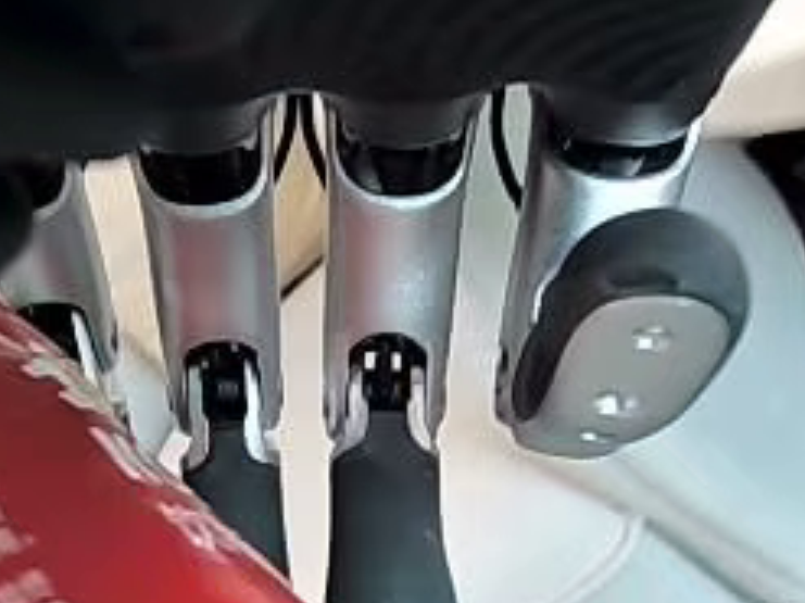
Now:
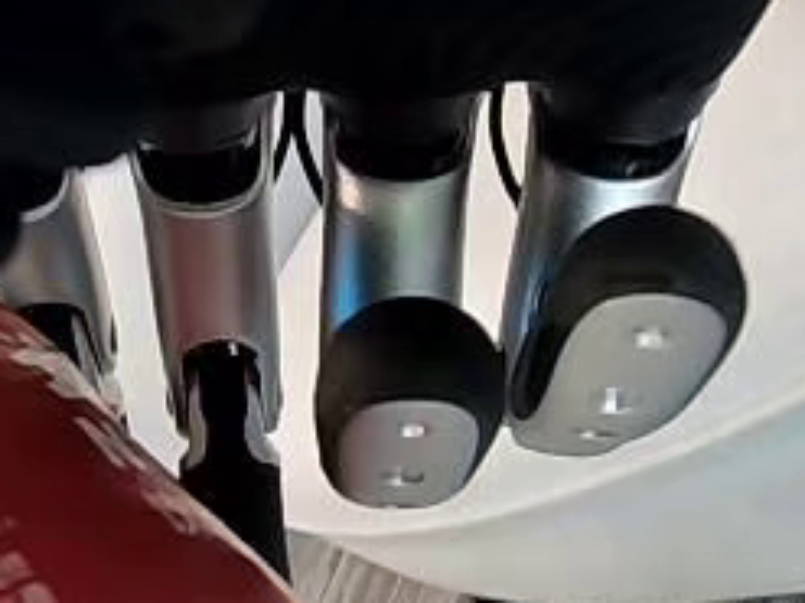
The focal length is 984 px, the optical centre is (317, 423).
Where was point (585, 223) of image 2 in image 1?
on the gripper
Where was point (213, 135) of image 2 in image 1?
on the gripper
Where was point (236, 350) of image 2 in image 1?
on the gripper
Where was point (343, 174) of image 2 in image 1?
on the gripper
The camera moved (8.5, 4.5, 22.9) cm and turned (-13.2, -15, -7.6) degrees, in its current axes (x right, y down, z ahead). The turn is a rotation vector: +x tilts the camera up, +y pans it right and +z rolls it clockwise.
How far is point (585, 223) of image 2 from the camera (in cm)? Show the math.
Match in image 1: it moves with the camera, so can't triangulate
Estimated depth ≈ 10.4 cm
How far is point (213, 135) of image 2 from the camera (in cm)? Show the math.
Match in image 1: it moves with the camera, so can't triangulate
Estimated depth ≈ 10.8 cm
